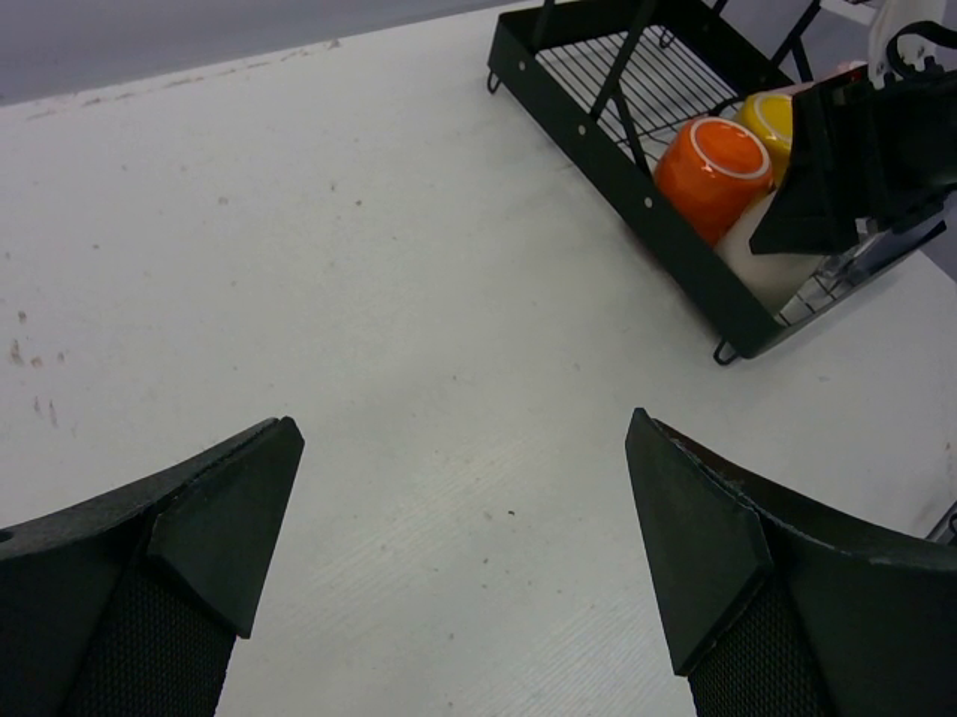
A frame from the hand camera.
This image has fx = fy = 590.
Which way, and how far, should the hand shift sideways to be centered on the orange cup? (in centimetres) Right: 18.5cm
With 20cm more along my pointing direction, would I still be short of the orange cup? Yep
